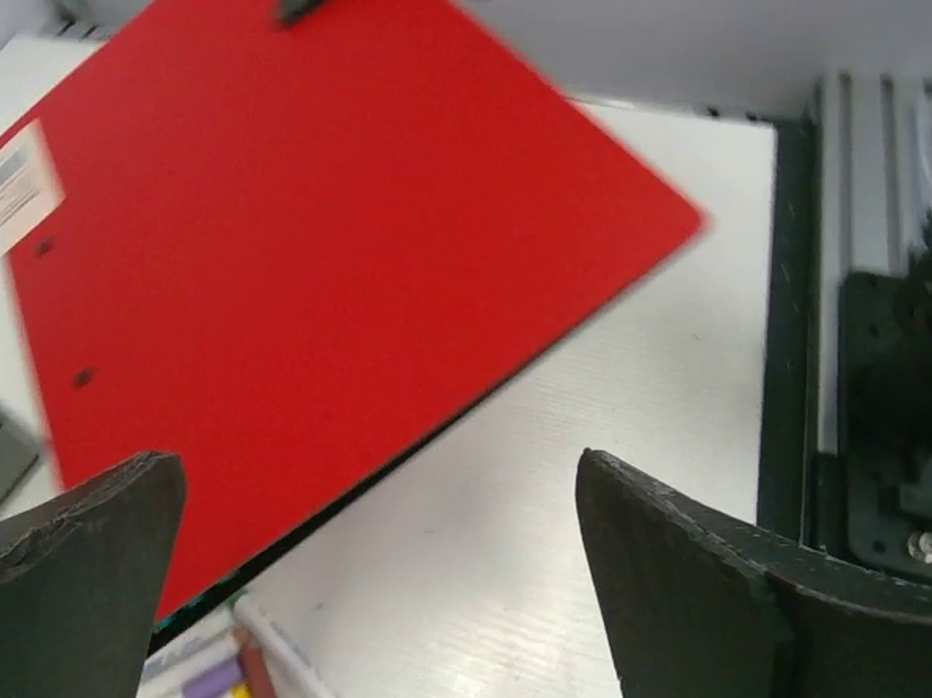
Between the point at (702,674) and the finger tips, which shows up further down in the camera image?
the point at (702,674)

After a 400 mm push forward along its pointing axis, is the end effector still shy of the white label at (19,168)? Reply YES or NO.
NO

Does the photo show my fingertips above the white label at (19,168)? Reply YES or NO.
NO

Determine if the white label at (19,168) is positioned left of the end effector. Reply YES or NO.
YES

